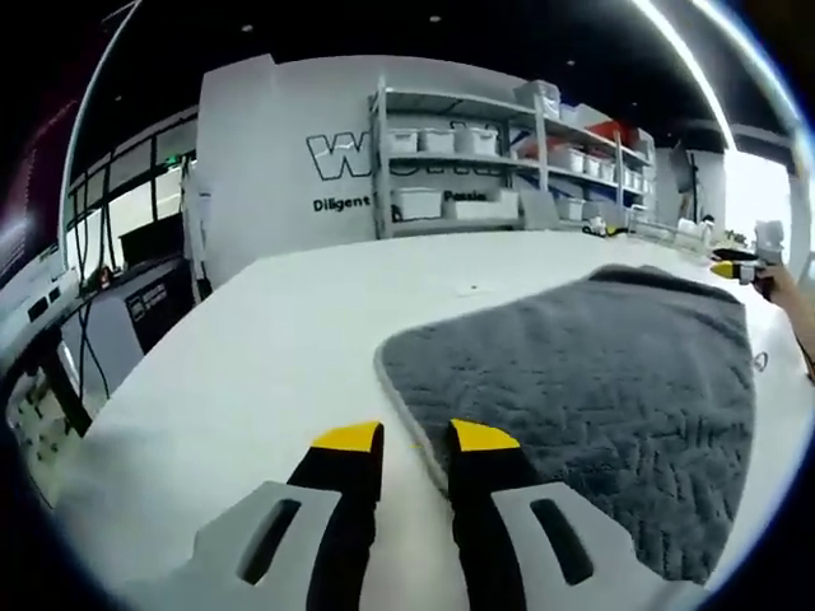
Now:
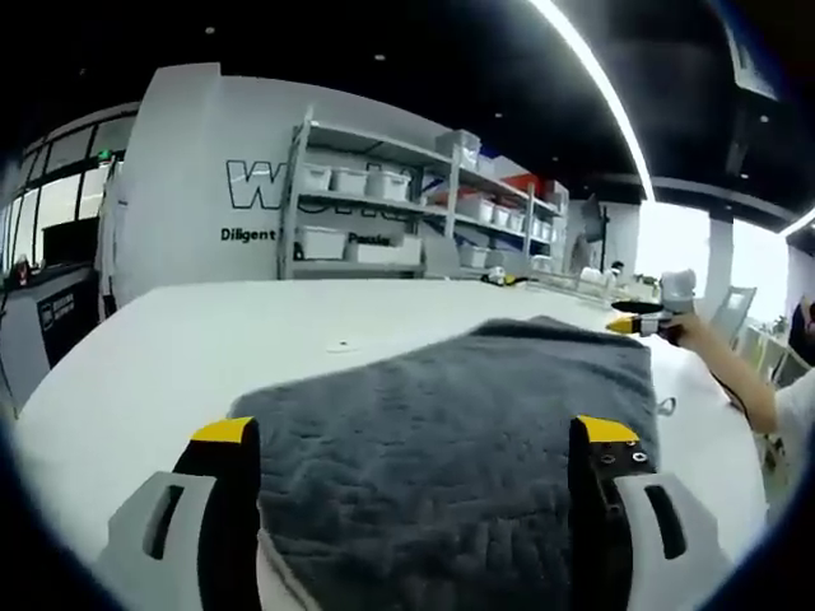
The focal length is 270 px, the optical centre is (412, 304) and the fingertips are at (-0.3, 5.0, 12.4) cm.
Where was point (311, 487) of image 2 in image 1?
[483, 412]
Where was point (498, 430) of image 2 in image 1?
[631, 364]
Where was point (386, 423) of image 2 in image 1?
[534, 355]
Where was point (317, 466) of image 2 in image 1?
[483, 393]
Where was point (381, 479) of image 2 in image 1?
[540, 404]
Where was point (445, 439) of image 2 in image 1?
[588, 370]
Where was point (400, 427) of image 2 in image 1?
[548, 359]
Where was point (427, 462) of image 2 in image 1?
[576, 390]
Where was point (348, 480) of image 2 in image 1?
[512, 405]
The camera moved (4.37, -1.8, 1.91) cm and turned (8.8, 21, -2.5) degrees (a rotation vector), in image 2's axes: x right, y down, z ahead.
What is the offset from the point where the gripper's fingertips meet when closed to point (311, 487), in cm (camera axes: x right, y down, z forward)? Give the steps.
Same point in image 1: (483, 412)
Lens distortion: too large to triangulate
Depth: about 13.0 cm
Right of the camera: about -6.2 cm
Down from the camera: about 11.4 cm
From the fingertips = (right, down, depth) - fingertips = (-6.2, 11.4, 13.0) - (-0.3, 5.0, 12.4) = (-5.9, 6.4, 0.6) cm
Between the fingers? no
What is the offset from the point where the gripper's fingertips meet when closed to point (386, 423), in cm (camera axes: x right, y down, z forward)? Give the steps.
Same point in image 1: (534, 355)
Lens distortion: too large to triangulate
Depth: about 20.7 cm
Right of the camera: about -2.1 cm
Down from the camera: about 9.8 cm
From the fingertips = (right, down, depth) - fingertips = (-2.1, 9.8, 20.7) - (-0.3, 5.0, 12.4) = (-1.8, 4.8, 8.3) cm
Between the fingers? no
